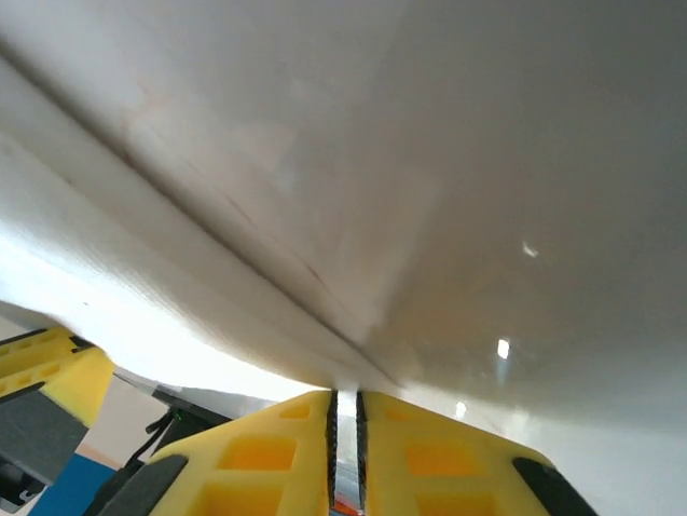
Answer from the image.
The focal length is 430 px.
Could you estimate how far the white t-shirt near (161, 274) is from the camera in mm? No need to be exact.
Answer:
87
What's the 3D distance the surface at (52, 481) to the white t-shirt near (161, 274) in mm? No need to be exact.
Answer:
212
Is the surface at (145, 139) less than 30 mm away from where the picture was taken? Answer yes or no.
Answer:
No.
